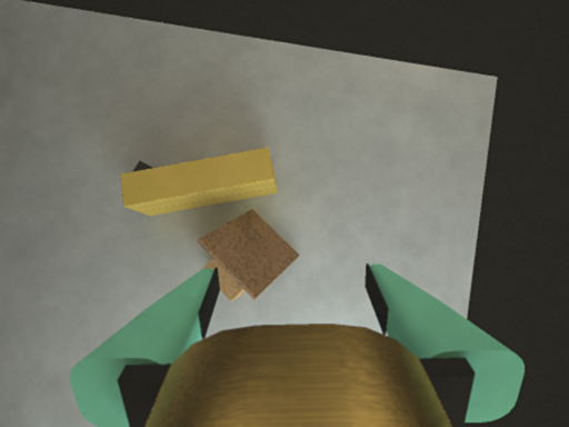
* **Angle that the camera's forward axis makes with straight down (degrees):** 9 deg
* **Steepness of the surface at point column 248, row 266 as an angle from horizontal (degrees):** 53 deg
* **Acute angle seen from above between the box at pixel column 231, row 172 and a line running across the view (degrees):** 10 deg
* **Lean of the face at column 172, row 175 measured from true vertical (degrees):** 90 deg
